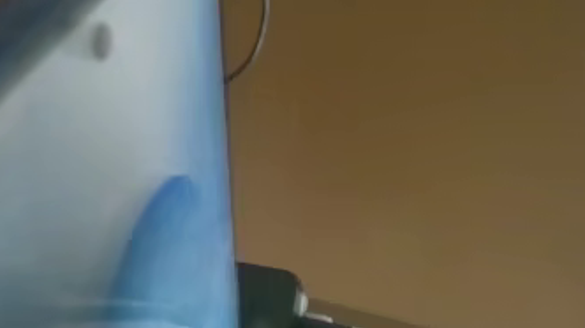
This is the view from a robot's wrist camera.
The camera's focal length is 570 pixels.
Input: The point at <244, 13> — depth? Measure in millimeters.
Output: Roughly 794 millimeters from the viewpoint.
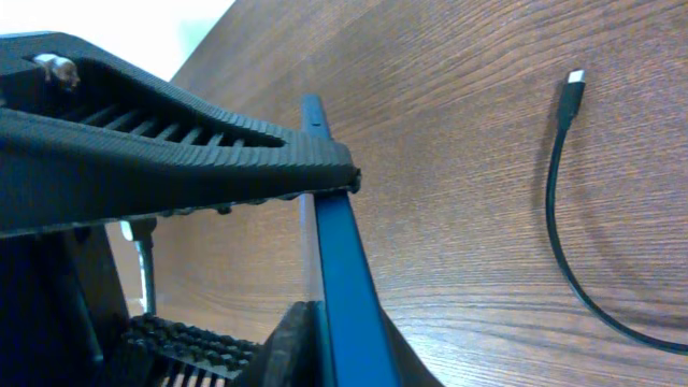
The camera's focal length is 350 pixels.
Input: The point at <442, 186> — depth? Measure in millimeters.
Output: Roughly 250 millimeters from the viewpoint.
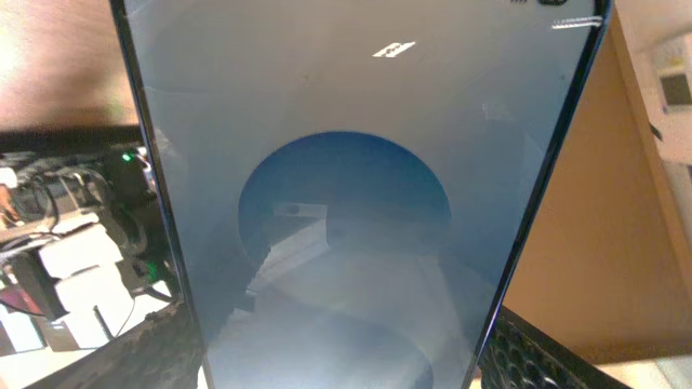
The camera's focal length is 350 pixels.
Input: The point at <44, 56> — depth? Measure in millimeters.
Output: Roughly 239 millimeters from the viewpoint.
